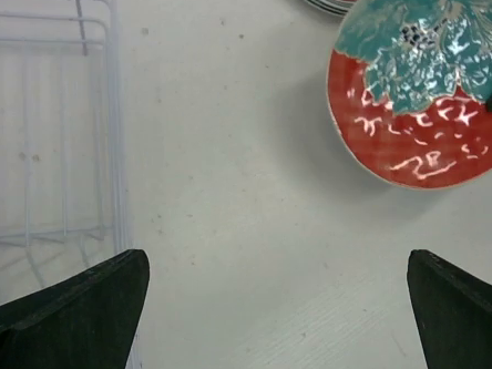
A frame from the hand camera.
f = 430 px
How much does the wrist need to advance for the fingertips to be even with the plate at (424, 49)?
29.6 cm
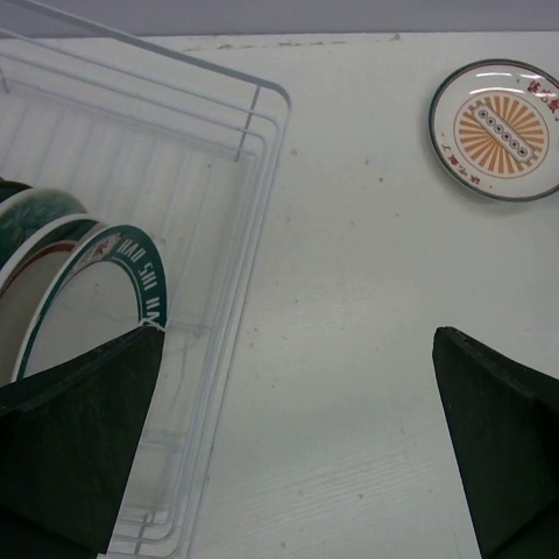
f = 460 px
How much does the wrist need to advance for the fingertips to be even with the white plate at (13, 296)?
7.6 cm
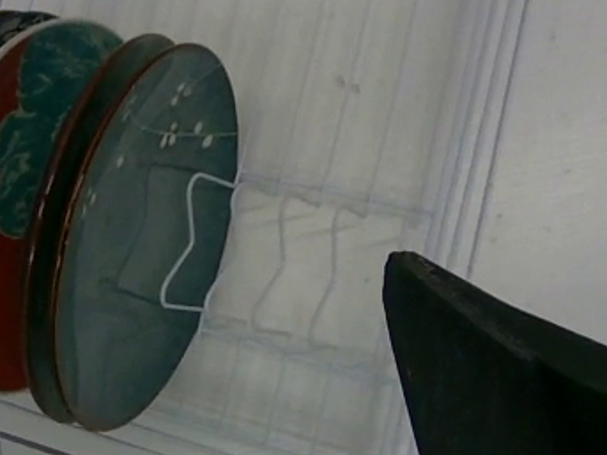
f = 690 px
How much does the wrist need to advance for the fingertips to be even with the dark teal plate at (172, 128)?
18.3 cm
